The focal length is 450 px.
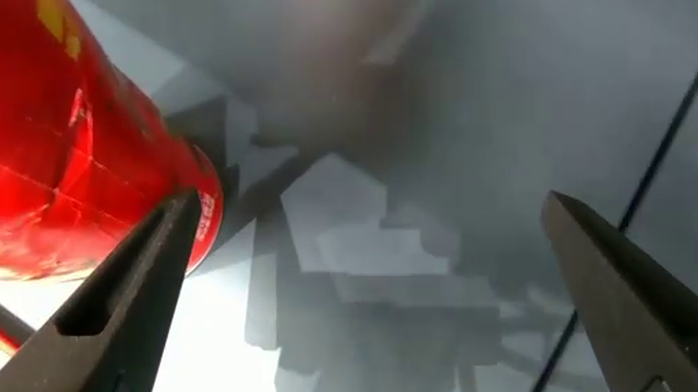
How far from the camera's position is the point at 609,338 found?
9.1cm

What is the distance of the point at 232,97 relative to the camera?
204mm

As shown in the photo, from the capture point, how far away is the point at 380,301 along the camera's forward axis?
0.175 m

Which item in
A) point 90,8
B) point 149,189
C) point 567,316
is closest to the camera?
point 149,189

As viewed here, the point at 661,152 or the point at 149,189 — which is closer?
the point at 149,189

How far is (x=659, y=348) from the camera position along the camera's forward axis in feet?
0.251

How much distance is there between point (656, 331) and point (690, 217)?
141 mm

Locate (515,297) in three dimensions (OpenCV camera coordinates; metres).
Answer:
(0.066, 0.040, 0.176)

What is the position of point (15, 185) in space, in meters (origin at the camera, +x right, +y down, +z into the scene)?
(-0.057, -0.002, 0.076)

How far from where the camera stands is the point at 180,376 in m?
0.167

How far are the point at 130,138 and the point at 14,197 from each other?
3.3 cm

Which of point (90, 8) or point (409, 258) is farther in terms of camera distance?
point (90, 8)

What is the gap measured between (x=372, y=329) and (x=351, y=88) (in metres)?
0.105

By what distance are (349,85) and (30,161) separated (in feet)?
0.473

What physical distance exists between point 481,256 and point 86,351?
146 millimetres

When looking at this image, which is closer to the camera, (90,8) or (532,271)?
(532,271)

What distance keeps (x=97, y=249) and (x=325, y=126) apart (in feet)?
0.365

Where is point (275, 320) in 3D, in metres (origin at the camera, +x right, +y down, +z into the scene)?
(-0.029, 0.048, 0.173)

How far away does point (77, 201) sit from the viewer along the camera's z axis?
0.300 ft

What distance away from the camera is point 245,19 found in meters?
0.220

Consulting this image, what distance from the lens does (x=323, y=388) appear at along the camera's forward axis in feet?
0.542

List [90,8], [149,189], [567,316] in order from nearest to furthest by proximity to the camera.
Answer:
1. [149,189]
2. [567,316]
3. [90,8]

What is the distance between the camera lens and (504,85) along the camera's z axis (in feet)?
0.666
